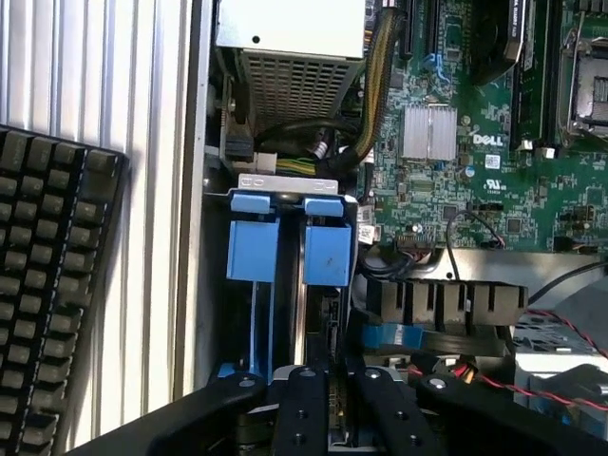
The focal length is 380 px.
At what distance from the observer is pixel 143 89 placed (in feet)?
1.046

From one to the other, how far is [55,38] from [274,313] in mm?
304

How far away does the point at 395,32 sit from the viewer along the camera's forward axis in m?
0.229

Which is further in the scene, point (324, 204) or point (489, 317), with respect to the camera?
point (489, 317)

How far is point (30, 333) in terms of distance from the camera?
278 millimetres

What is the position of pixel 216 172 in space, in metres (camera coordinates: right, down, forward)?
(-0.043, -0.029, 0.182)

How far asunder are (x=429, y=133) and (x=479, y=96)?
60 millimetres

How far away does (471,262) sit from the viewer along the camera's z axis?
32.8cm

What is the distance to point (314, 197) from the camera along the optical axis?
173 millimetres

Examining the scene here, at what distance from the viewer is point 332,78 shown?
180 mm

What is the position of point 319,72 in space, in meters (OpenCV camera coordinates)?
(0.008, -0.075, 0.175)

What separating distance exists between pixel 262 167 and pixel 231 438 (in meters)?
0.155

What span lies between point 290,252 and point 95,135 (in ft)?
0.749

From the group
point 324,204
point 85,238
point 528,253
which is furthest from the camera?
point 528,253

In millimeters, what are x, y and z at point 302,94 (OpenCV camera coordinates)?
(0, -76, 206)

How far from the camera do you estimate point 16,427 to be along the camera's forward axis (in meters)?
0.280

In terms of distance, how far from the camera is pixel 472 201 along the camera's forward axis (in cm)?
31.7

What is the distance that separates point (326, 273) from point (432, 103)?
0.214 m

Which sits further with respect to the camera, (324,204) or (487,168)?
(487,168)

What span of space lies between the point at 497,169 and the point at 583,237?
9.9cm

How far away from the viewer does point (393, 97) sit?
31.0 centimetres

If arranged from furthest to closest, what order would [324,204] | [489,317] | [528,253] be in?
[528,253] > [489,317] > [324,204]

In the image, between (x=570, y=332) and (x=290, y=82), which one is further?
(x=570, y=332)
